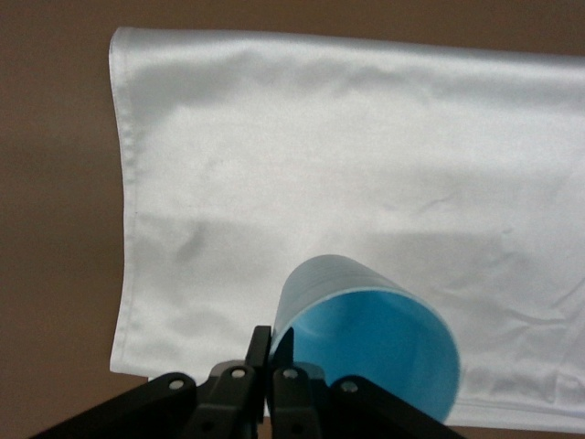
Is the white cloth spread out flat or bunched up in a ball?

Spread out flat

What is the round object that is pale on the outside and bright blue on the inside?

A cup

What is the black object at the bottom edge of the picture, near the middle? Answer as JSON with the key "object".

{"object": "gripper"}

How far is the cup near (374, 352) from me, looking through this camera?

approx. 19.8 cm

